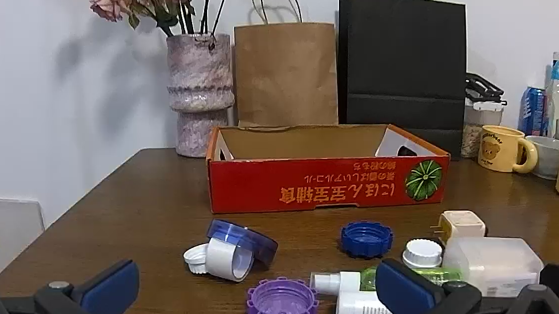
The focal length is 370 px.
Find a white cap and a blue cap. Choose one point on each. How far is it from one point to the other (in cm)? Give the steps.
White cap: pixel (422, 252), depth ≈ 33.1 cm
Blue cap: pixel (364, 239), depth ≈ 37.3 cm
Gap across the image ≈ 5.0 cm
Depth gap = 37.3 - 33.1 = 4.2 cm
Straight-line distance = √(gap across the image² + depth gap²) = √(5.0² + 4.2²) = 6.5 cm
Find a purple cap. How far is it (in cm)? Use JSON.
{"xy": [283, 306], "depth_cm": 27.1}
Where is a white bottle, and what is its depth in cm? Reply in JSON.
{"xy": [557, 95], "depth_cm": 70.3}
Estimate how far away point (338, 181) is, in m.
0.462
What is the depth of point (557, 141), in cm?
58.7
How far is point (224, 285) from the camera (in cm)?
31.9
